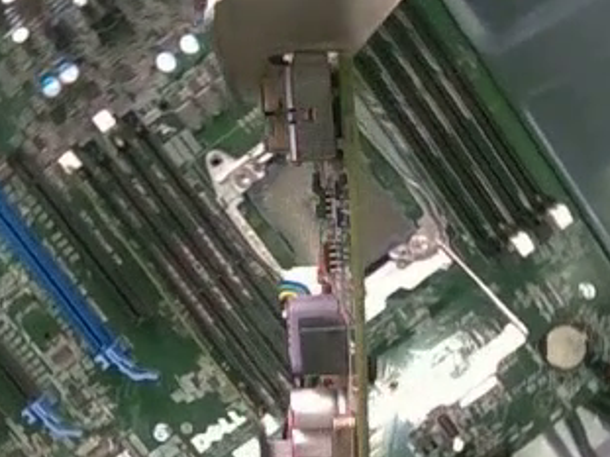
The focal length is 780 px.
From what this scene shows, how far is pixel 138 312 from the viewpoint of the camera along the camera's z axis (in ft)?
1.078

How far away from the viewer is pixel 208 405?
34.0 cm

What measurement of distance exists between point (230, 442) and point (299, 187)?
0.388ft

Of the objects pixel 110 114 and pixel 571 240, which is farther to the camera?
pixel 571 240

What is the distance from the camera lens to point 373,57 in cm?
34.3

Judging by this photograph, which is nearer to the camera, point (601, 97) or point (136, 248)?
point (601, 97)

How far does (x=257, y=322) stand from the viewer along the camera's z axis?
33.7cm

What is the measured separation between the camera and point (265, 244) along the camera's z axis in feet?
1.115

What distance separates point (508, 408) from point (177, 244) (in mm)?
169

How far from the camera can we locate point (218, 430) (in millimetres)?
340

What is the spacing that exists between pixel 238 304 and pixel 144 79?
104 millimetres

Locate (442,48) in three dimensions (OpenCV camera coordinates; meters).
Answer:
(0.058, -0.076, 0.343)

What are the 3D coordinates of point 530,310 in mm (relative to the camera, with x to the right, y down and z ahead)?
(102, 38, 353)

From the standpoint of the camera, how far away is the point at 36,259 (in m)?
0.324

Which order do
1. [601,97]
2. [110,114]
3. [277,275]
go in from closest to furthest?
[601,97] → [110,114] → [277,275]

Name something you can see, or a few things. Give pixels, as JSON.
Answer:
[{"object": "gpu", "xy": [322, 369]}]

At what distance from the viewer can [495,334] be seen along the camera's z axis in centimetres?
35.1

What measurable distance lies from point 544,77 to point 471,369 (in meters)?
0.116
